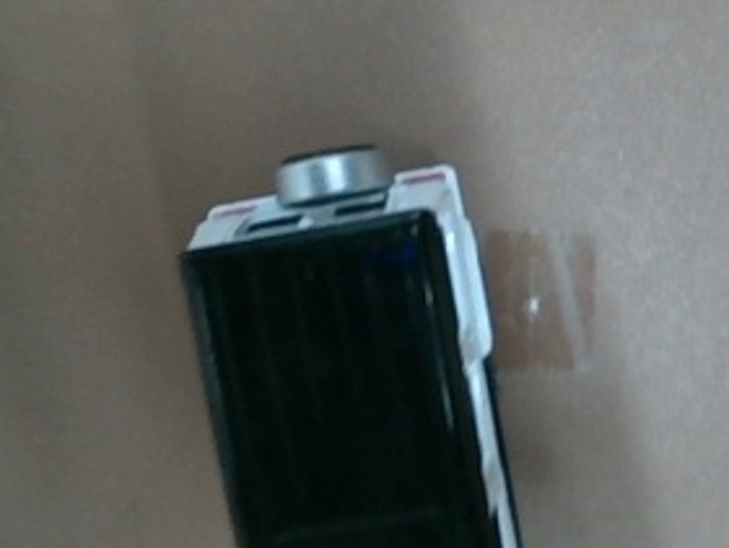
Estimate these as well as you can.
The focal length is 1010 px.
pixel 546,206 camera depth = 21.1 centimetres
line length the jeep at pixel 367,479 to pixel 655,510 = 8.0 centimetres
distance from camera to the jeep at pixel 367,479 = 16.8 centimetres
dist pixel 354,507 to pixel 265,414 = 2.1 centimetres
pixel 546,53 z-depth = 20.8 centimetres
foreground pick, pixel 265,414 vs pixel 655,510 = Pixel 265,414
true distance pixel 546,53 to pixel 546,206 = 3.2 centimetres
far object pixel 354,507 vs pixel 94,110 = Pixel 94,110
